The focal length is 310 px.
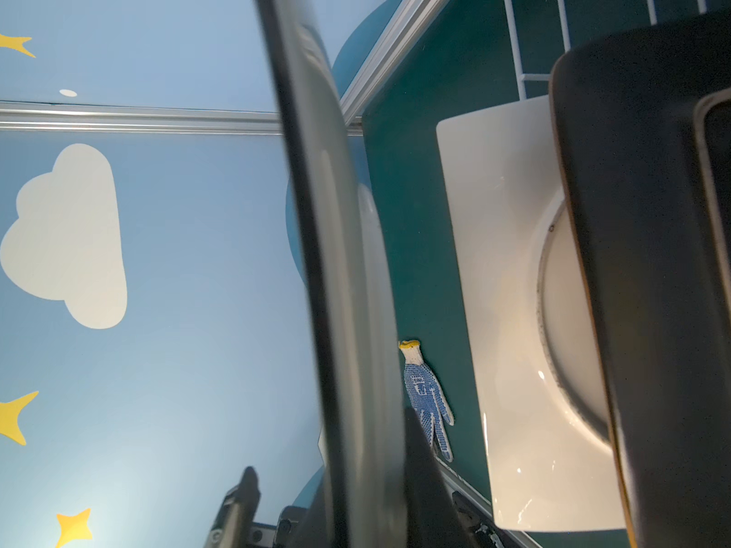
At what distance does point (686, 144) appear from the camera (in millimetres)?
96

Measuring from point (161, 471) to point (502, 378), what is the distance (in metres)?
0.705

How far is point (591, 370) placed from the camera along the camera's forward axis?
5.81 inches

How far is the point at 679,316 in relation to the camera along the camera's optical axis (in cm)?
10.2

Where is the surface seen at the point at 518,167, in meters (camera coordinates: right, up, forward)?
(0.078, 0.051, 0.150)

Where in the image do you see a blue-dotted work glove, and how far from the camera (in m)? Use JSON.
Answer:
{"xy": [427, 403], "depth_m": 0.636}

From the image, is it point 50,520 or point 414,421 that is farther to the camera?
point 50,520

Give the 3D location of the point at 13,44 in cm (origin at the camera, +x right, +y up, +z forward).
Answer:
(-45.9, 27.9, 38.7)

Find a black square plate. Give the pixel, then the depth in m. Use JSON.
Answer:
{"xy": [643, 285], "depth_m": 0.104}

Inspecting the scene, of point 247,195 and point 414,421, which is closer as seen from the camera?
point 414,421

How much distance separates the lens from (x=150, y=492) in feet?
1.985

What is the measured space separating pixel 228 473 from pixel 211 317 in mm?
297

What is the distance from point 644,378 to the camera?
10.8 centimetres

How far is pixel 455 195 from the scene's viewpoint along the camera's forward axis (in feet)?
0.518

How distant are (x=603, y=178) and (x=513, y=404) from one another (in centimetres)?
10.7

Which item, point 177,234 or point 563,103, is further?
point 177,234

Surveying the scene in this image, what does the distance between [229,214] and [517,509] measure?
0.655m

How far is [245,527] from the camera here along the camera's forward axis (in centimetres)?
18.2

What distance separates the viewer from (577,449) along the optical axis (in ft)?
0.509
